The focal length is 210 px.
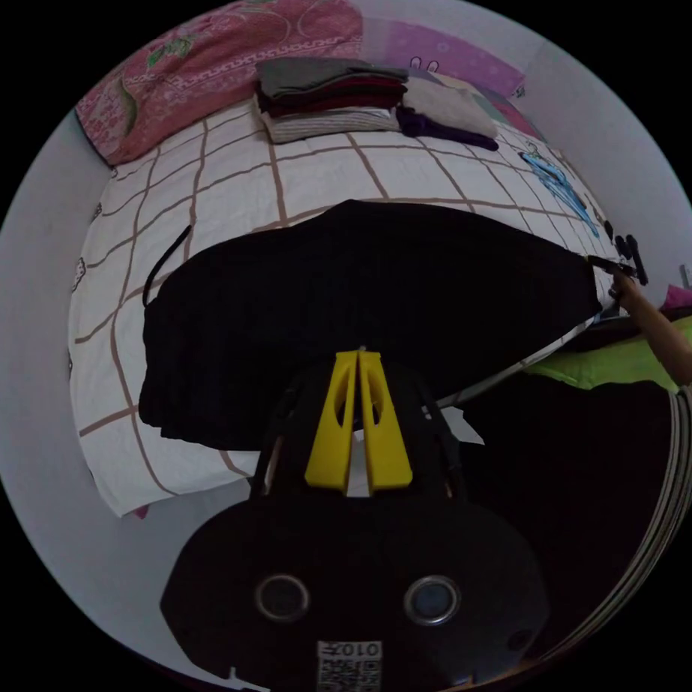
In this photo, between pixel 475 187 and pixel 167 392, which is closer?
pixel 167 392

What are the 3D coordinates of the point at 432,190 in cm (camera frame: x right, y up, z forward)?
(20.0, 36.5, 39.0)

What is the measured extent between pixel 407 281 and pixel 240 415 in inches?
13.54

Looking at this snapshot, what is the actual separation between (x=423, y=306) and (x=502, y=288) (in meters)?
0.20

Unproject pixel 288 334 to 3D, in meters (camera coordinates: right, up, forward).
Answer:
(-0.087, 0.017, 0.312)

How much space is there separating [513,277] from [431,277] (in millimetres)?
221

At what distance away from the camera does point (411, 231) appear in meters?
0.34

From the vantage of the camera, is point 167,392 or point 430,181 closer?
point 167,392

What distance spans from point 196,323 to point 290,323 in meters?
0.16

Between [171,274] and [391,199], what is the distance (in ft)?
1.50

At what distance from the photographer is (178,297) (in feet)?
0.94

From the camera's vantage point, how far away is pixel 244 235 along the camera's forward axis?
333mm

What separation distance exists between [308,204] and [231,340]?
0.975 ft

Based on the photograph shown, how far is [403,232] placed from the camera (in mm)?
339

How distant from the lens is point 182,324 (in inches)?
11.24

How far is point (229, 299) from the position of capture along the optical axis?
0.30m

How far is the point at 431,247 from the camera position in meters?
0.34

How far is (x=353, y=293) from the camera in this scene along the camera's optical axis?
323mm

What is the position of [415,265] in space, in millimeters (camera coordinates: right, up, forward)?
(119, 140, 337)

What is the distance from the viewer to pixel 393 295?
0.33 meters
